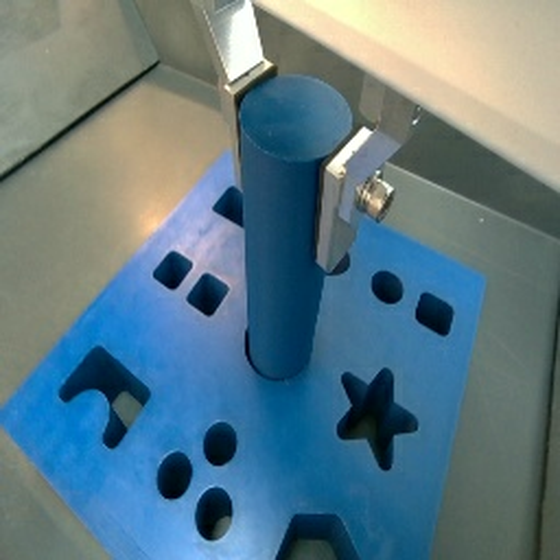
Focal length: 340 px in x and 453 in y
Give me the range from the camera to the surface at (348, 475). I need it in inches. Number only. 6.9
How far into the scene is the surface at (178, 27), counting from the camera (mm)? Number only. 460
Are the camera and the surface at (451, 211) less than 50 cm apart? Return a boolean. true
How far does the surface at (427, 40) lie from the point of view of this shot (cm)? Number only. 7.2
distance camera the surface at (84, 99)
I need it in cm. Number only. 43.4
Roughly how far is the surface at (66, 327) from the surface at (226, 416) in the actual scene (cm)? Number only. 17.3
